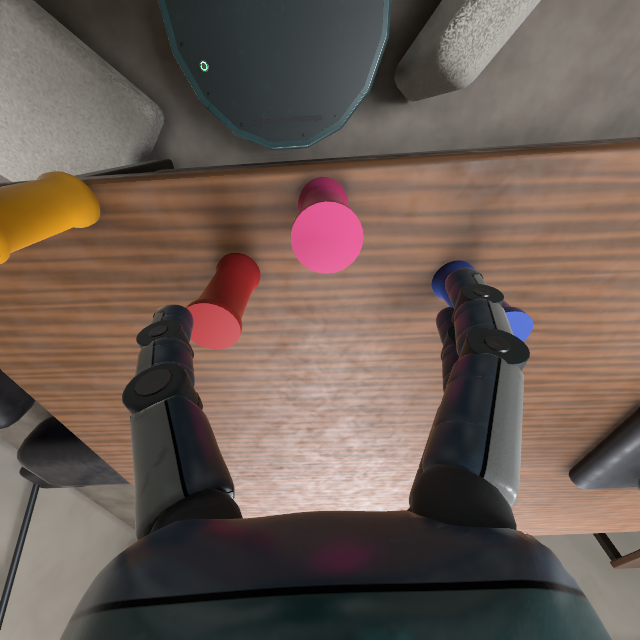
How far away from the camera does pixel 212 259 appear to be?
0.368m

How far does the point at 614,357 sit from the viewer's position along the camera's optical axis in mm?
499

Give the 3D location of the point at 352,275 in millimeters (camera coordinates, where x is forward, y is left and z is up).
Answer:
(386, -48, 66)

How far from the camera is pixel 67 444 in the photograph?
1.570m

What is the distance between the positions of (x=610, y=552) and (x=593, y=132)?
9.268 ft

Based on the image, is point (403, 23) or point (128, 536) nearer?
point (403, 23)

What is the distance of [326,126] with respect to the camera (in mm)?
712

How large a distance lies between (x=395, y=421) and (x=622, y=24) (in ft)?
4.402

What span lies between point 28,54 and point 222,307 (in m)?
1.085

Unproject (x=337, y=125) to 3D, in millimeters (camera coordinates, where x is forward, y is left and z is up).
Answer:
(712, -48, 532)

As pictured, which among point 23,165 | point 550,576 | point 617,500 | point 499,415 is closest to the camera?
point 550,576

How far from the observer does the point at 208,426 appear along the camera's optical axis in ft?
0.232

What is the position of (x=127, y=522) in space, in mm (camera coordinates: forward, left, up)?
(3163, 2339, -2460)

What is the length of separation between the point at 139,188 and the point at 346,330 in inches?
13.54

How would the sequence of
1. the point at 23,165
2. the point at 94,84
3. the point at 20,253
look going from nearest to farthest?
1. the point at 20,253
2. the point at 94,84
3. the point at 23,165

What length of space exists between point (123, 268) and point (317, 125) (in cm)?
63.1

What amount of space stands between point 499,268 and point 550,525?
53.60 inches

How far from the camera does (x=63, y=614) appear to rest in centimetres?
240.9

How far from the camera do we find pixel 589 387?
0.552 m

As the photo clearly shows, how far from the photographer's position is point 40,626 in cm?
222.0

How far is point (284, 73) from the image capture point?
2.125ft

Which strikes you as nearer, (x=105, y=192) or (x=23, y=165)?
(x=105, y=192)
